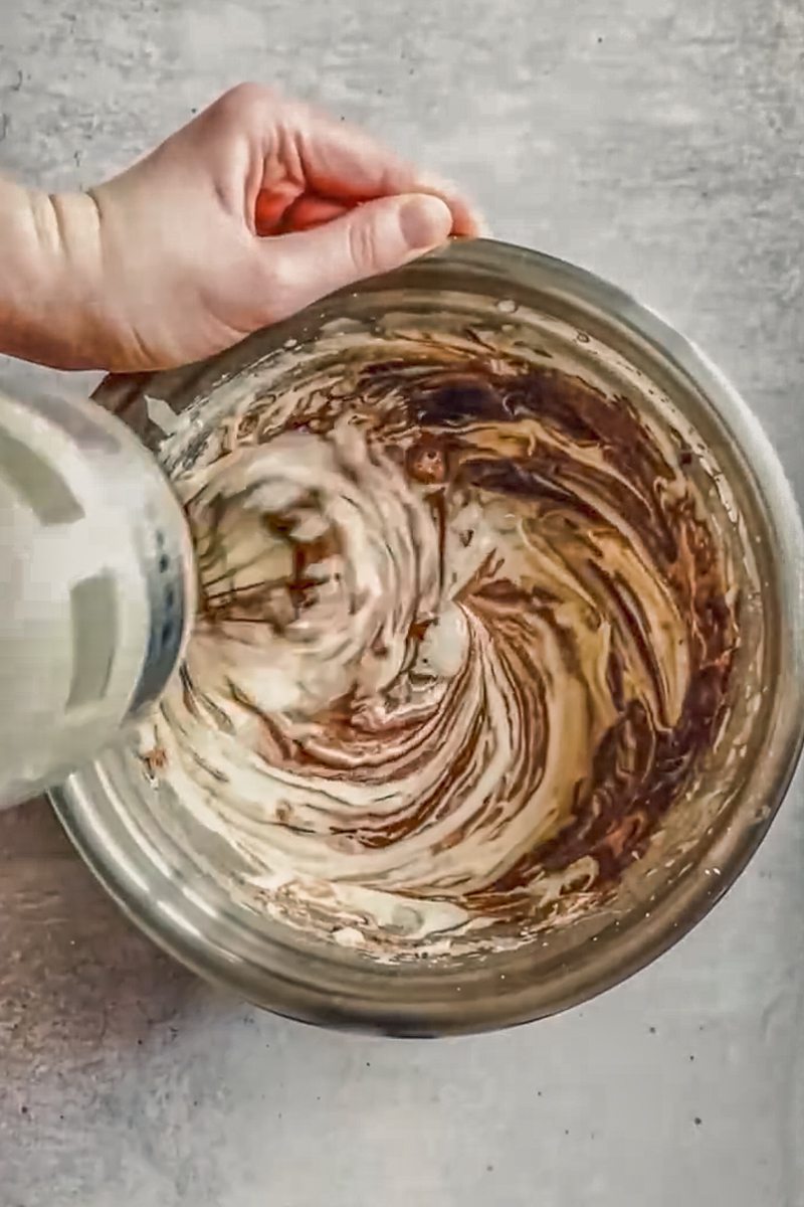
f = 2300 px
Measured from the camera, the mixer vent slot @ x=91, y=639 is 500 mm away.
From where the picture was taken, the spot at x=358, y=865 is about 641 mm away.
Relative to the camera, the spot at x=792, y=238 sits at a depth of 676 mm.
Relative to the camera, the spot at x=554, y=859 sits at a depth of 632 mm.
